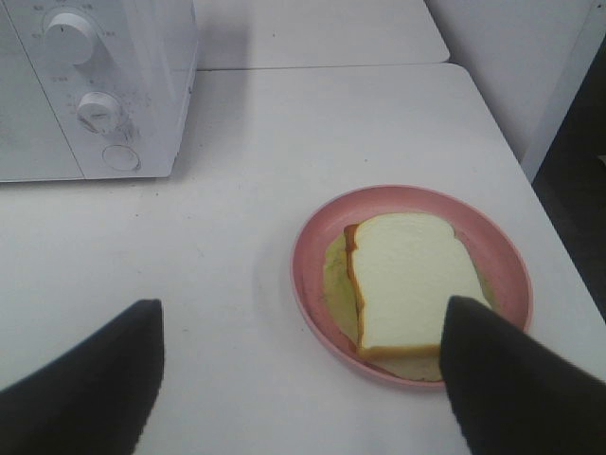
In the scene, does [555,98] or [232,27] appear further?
[232,27]

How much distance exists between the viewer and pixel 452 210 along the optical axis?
475mm

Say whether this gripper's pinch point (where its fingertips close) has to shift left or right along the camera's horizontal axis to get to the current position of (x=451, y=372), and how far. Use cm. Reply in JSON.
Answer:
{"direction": "right", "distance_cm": 3.6}

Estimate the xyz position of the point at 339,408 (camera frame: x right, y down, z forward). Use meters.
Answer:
(0.028, 0.151, 0.360)

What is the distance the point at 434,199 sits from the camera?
0.482 metres

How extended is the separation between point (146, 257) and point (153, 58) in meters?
0.196

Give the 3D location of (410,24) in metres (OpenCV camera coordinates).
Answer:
(0.182, -0.310, 0.801)

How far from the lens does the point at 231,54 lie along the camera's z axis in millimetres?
739

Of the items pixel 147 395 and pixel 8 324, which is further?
pixel 8 324

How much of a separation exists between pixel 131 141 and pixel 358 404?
33.2 centimetres

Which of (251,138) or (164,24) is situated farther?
(251,138)

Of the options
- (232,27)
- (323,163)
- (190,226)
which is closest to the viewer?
(190,226)

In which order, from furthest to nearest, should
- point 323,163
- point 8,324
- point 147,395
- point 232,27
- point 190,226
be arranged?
point 232,27, point 323,163, point 190,226, point 8,324, point 147,395

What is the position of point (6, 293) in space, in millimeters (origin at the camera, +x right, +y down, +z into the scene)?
(-273, 78, 440)

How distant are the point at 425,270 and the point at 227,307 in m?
0.176

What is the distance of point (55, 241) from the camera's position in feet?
1.580

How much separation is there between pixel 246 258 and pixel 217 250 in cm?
3.2

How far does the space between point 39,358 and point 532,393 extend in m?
0.415

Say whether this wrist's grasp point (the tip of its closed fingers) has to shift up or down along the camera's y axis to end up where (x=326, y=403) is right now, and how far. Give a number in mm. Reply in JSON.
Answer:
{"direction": "down", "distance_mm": 117}

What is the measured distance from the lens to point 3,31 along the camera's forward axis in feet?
1.304

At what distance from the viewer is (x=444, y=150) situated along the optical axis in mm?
574

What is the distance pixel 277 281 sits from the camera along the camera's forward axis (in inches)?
17.38

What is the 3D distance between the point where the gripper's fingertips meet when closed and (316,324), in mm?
291

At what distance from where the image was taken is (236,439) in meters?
0.346

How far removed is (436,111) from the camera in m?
0.630

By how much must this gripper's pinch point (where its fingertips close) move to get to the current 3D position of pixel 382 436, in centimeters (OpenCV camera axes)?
(5.7, 13.4, 22.5)

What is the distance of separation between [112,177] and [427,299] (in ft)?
1.173
